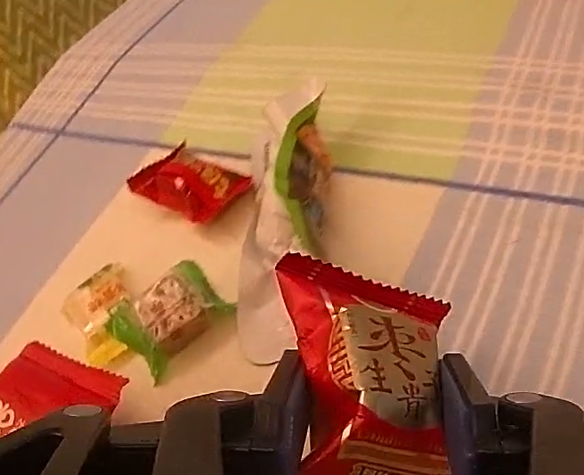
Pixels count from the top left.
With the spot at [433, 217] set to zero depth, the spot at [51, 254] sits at 5.6 centimetres.
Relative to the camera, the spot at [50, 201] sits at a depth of 31.6 centimetres.
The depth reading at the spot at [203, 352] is 22.5 centimetres.
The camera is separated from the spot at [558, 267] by 20.1 centimetres.
